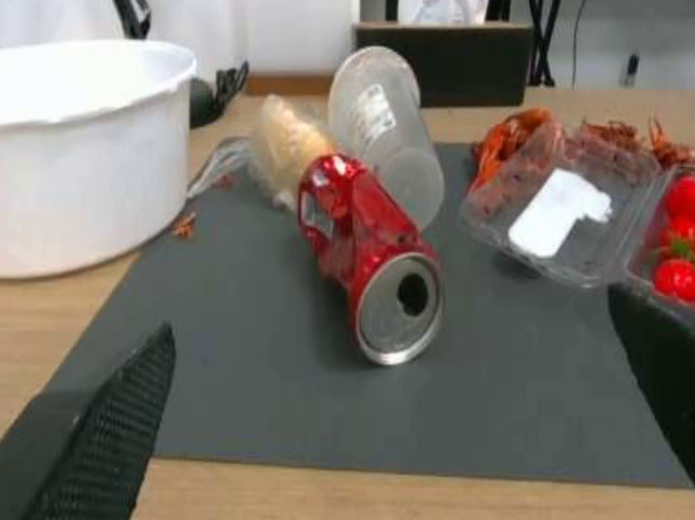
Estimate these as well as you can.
What is the real-world size of the red soda can seen at <367, 247> at its longest?
1: 2.9 inches
2: 5.3 inches
3: 0.9 inches
4: 1.6 inches
-> 2
To grasp the red soda can seen at <367, 247>, what opening width is needed?
1: 1.1 inches
2: 0.7 inches
3: 1.5 inches
4: 2.2 inches
-> 4
I'd like to know the distance between the red soda can seen at <367, 247> and the large white bowl seen at <41, 155>.
1: 14.2 inches
2: 8.4 inches
-> 2
